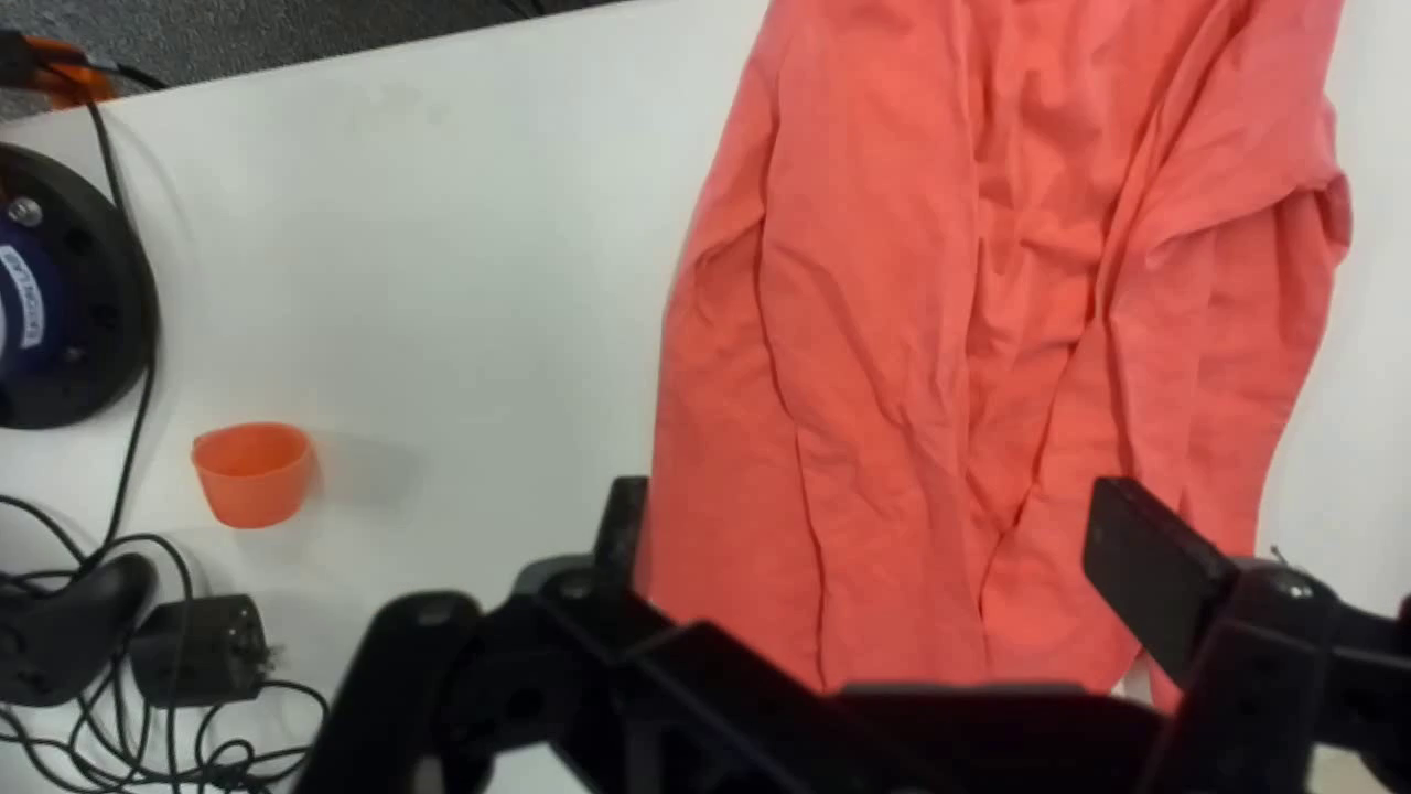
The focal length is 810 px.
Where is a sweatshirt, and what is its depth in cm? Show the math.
Position in the image: (871, 277)
Endpoints: (664, 339), (1318, 347)
Span in pixels = √((1318 − 664)² + (347 − 339)²) = 654 px
Physical span ≈ 36.6 cm
Distance from the camera = focal length × physical span ÷ span in pixels = 810 × 36.6 ÷ 654 = 45.3 cm
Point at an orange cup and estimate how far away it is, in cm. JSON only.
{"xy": [254, 475], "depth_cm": 45.5}
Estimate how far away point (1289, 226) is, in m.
0.436
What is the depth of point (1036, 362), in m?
0.456
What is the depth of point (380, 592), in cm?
51.0
